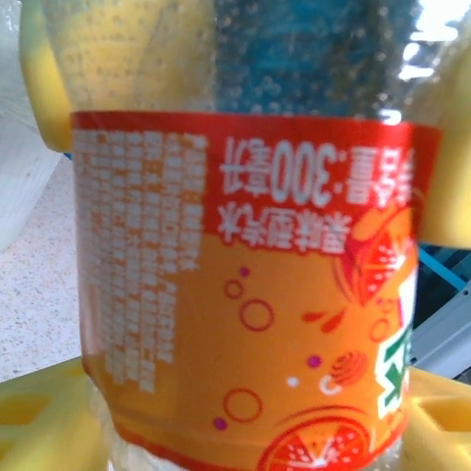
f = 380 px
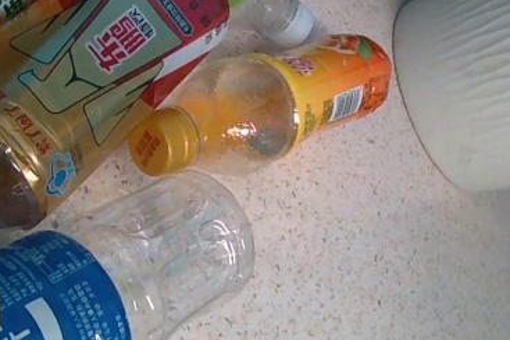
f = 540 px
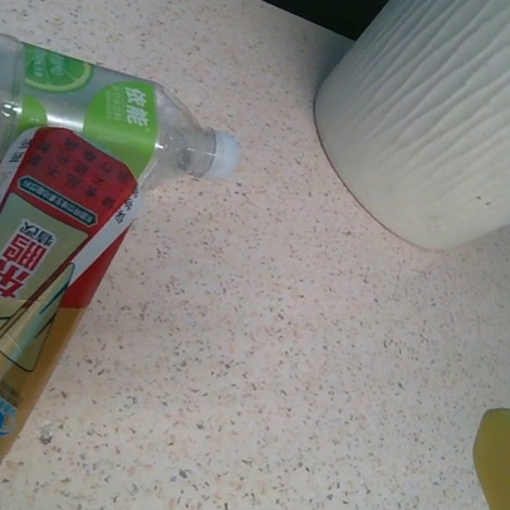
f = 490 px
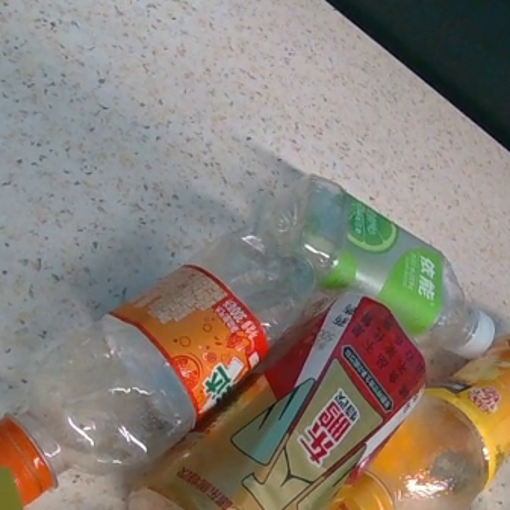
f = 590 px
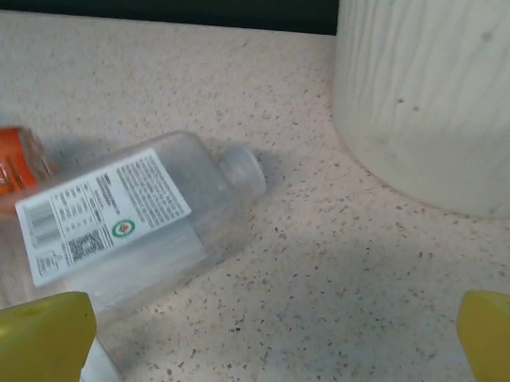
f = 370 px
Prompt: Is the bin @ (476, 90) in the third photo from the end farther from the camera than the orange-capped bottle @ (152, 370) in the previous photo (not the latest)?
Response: Yes

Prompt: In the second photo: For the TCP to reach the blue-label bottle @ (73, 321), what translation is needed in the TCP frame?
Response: Left by 5.8 cm, down by 6.5 cm, forward by 4.9 cm

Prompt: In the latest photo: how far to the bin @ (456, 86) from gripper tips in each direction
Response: Right by 9.7 cm, up by 2.8 cm, forward by 12.7 cm

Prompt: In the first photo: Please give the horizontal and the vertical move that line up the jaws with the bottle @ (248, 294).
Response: Right by 0.2 cm, up by 4.1 cm

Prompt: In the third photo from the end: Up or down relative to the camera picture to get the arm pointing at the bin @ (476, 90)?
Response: Up

